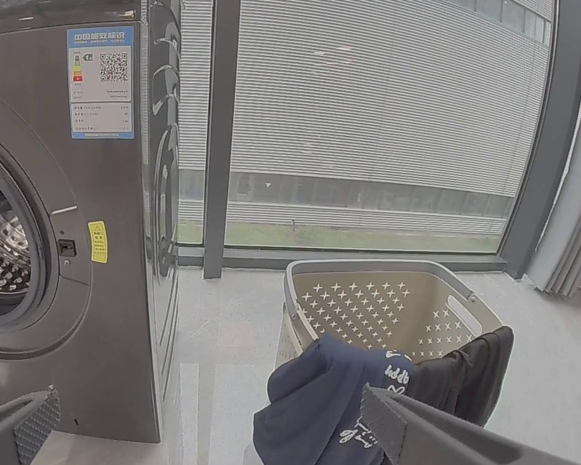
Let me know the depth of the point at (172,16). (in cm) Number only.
41.1
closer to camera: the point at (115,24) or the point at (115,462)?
point at (115,24)
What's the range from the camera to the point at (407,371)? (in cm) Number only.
40.9
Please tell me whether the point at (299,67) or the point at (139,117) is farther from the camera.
point at (299,67)
